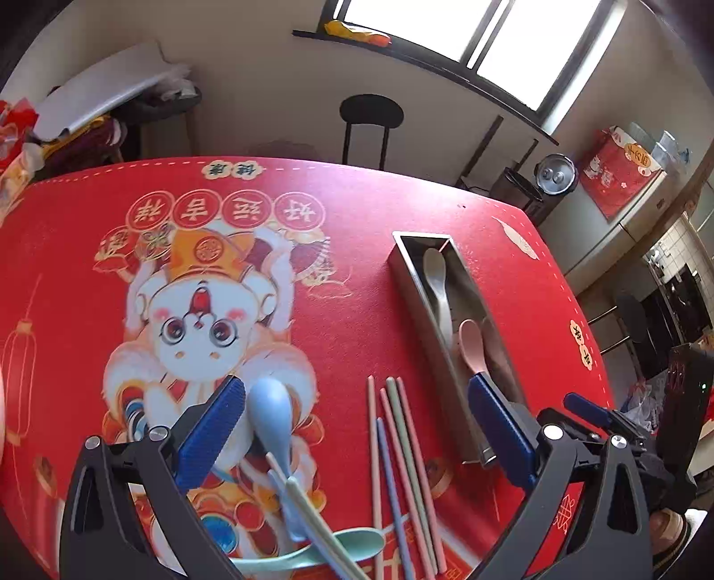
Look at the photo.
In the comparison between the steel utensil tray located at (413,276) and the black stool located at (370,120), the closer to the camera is the steel utensil tray.
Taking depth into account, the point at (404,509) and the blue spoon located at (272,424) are 148 millimetres apart.
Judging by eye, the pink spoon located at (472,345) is 304 millimetres from the camera.
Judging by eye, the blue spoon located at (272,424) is 199 millimetres from the camera.
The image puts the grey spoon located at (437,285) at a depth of 341 millimetres.
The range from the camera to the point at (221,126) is 870 millimetres.
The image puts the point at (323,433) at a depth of 222 millimetres.
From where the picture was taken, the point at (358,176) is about 455 millimetres away.
